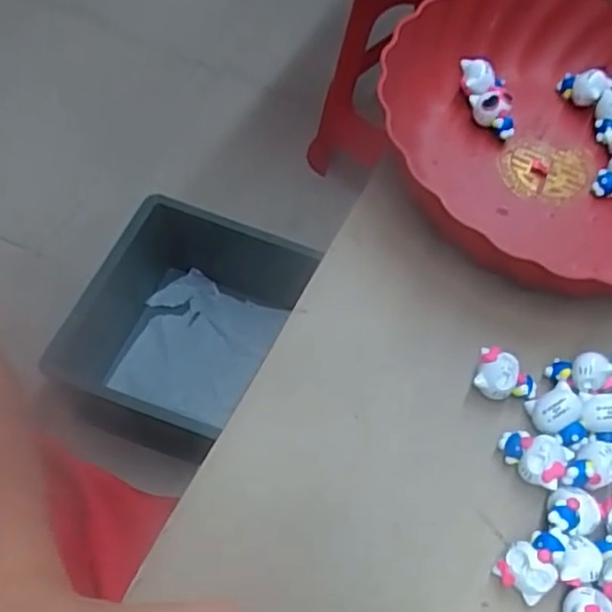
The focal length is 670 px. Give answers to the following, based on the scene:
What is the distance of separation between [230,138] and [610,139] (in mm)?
1261

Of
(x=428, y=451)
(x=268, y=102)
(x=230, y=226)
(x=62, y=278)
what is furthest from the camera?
(x=268, y=102)

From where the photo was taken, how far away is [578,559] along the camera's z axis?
0.952 ft

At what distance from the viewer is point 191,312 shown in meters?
1.22

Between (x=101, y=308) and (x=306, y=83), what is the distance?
59.4 cm

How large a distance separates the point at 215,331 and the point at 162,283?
131 millimetres

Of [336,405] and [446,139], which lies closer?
[336,405]

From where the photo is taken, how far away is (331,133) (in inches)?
55.02

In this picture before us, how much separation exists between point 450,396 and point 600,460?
8.3 cm

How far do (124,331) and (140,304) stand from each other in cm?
5.9

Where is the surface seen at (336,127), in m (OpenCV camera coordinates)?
(0.064, -0.338, 1.380)

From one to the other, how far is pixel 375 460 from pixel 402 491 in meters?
0.02

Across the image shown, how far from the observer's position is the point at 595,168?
0.46m

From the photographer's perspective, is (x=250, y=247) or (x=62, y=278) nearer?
(x=250, y=247)

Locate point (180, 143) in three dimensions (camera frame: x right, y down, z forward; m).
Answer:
(-0.304, -0.388, 1.769)

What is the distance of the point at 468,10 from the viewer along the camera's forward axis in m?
0.49

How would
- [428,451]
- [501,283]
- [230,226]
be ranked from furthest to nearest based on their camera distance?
[230,226] → [501,283] → [428,451]

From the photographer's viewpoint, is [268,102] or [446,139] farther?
[268,102]

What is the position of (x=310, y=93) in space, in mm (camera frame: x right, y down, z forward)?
(13, -409, 1410)

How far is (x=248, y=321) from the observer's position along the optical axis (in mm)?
1206

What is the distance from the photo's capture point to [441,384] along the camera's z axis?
1.175 ft

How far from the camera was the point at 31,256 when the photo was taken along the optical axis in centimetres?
130.0

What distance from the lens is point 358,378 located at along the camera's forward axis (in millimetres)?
354
